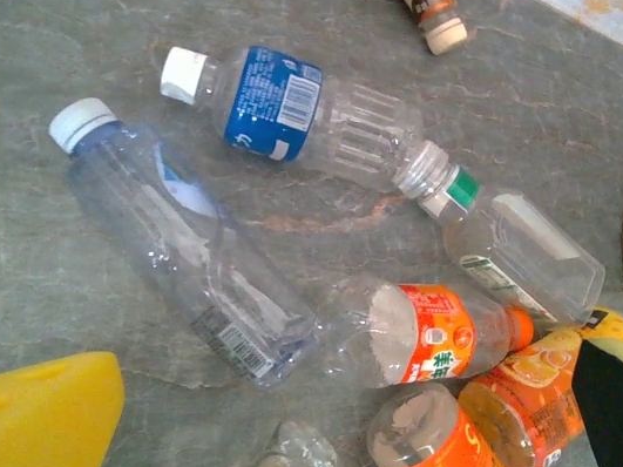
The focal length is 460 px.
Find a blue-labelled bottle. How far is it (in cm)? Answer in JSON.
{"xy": [130, 182], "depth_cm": 23.3}
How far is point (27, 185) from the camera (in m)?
0.259
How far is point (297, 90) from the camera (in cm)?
26.7
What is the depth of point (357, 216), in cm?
33.0
